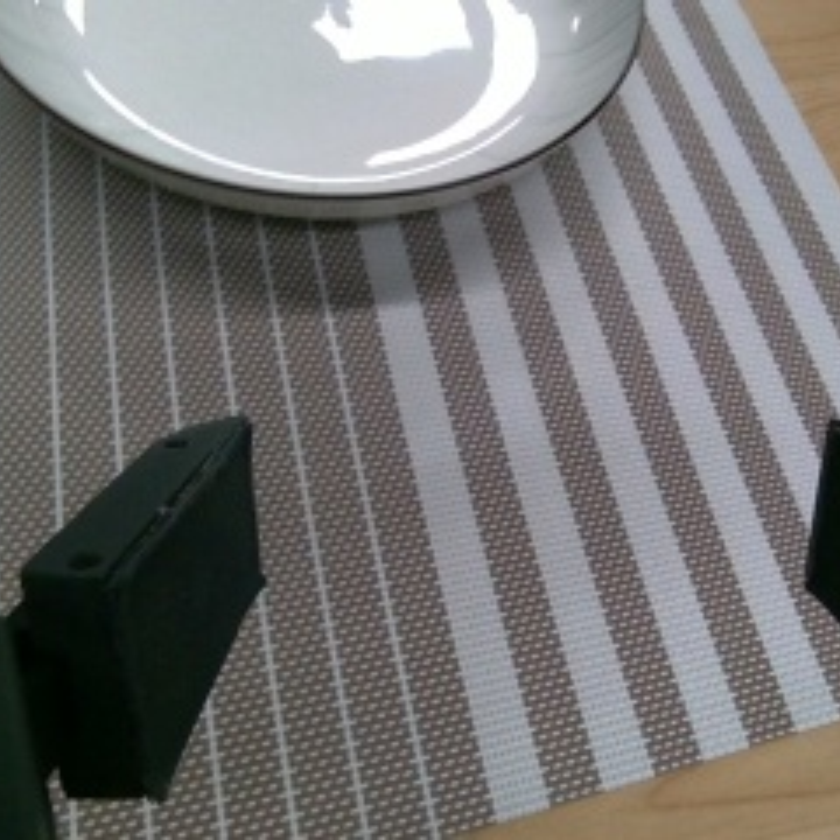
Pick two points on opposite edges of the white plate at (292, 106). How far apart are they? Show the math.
Physical size ≈ 13.2 cm
Opposite edges: (47, 108), (600, 108)
Size in pixels = 600 − 47 = 553 px
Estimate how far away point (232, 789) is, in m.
0.143
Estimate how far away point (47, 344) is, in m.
0.175
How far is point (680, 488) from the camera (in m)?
0.183
